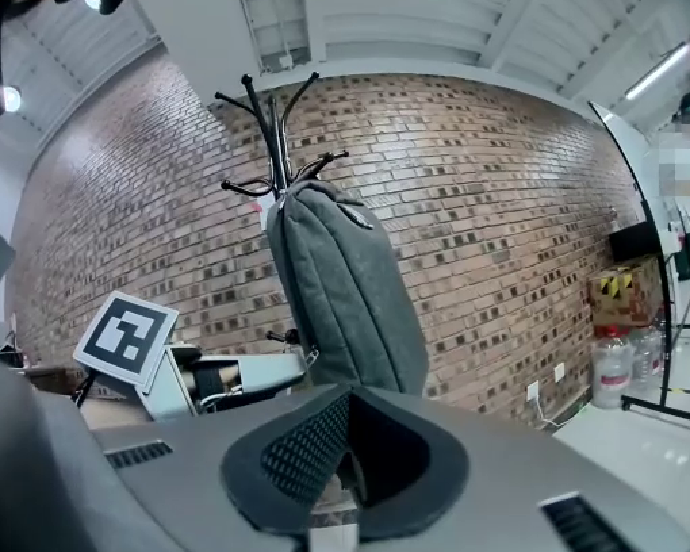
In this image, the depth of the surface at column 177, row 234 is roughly 0.843 m.
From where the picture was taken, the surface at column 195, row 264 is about 0.817 m away.
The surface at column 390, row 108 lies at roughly 0.960 m from the camera.
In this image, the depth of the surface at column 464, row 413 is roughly 0.067 m.
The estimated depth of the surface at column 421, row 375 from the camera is 0.278 m.
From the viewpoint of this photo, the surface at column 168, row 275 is 0.811 m away.
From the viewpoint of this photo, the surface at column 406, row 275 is 0.805 m away.
